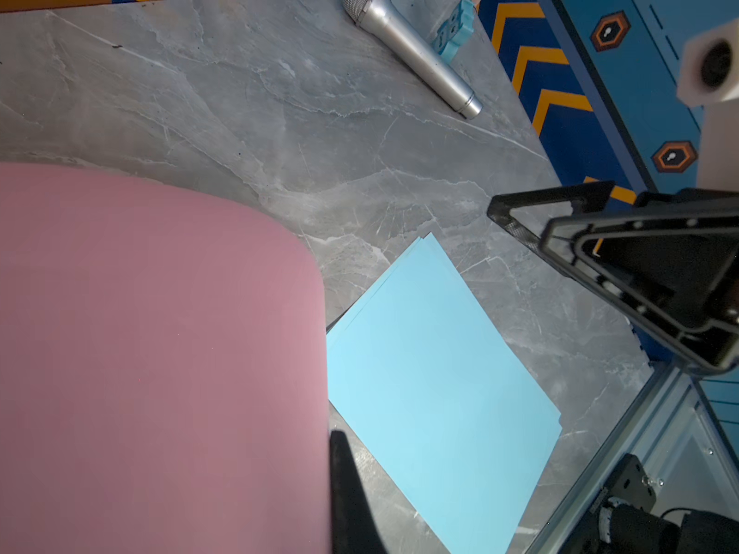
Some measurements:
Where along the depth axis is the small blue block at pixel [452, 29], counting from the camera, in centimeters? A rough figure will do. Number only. 43
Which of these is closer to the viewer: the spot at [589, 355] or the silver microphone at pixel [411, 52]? silver microphone at pixel [411, 52]
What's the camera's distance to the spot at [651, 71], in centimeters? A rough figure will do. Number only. 49
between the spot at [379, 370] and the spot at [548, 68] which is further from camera spot at [548, 68]
